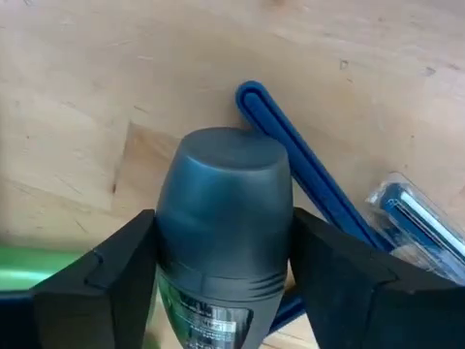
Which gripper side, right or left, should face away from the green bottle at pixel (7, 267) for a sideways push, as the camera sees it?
right
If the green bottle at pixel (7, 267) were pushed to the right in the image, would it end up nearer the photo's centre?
yes
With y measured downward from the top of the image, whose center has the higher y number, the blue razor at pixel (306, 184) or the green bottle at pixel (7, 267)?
the green bottle
